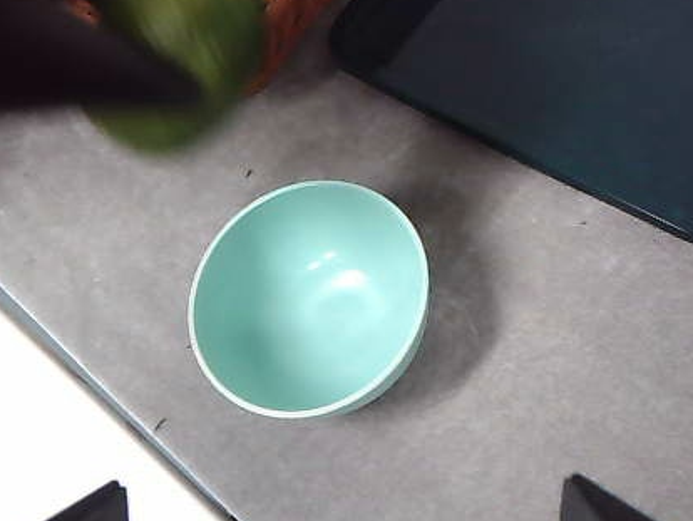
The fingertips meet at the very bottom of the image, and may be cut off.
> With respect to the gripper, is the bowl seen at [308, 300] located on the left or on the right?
left
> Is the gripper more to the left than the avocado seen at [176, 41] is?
no
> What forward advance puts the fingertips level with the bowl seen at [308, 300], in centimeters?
28
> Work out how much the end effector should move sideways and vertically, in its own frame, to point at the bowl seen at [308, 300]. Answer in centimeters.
left 2 / down 6
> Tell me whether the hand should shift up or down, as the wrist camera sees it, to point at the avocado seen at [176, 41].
up
